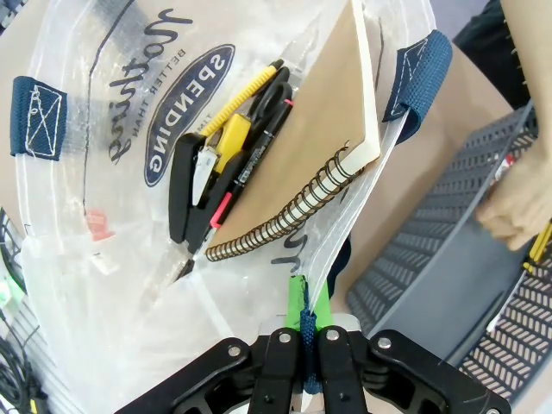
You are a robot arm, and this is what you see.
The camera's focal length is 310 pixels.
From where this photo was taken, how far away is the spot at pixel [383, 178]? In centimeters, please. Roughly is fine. 35 cm, roughly.
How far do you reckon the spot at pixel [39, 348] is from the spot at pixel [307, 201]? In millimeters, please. approx 684 mm
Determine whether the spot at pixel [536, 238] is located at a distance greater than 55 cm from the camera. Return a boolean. False
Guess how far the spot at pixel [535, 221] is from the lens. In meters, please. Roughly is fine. Roughly 0.23 m from the viewpoint.
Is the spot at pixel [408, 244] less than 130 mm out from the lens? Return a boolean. False
